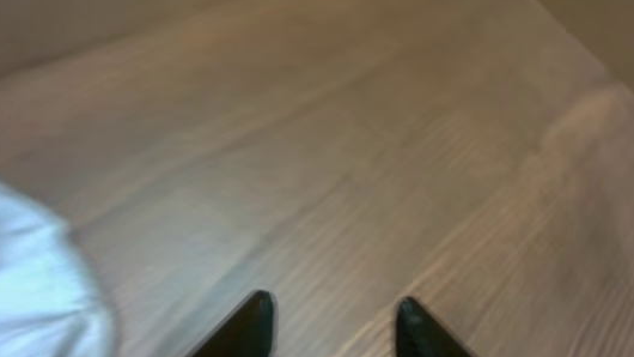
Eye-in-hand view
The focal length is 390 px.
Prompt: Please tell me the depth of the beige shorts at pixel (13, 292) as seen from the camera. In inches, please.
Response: around 11.8 inches

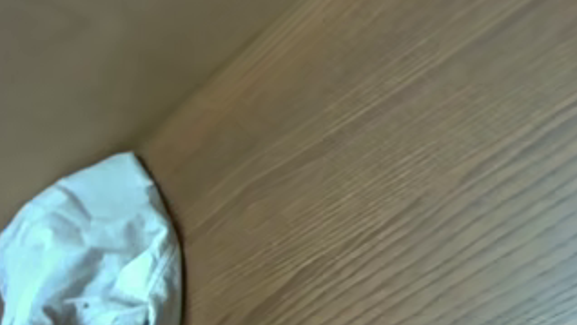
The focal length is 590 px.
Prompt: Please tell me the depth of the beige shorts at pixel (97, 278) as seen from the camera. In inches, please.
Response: around 22.7 inches

